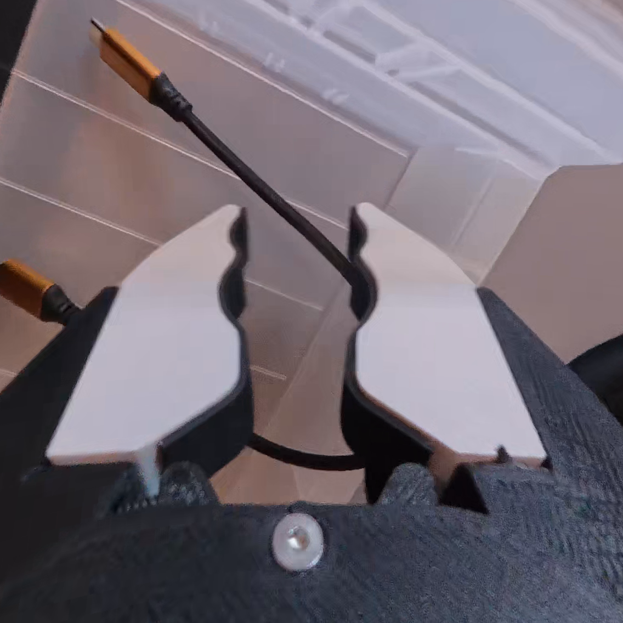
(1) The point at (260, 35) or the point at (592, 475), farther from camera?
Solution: The more distant is the point at (260, 35).
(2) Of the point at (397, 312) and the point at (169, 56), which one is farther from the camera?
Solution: Farther: the point at (169, 56)
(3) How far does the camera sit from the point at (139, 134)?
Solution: 14 centimetres.
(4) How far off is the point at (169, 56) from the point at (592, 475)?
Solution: Estimated: 15 centimetres.
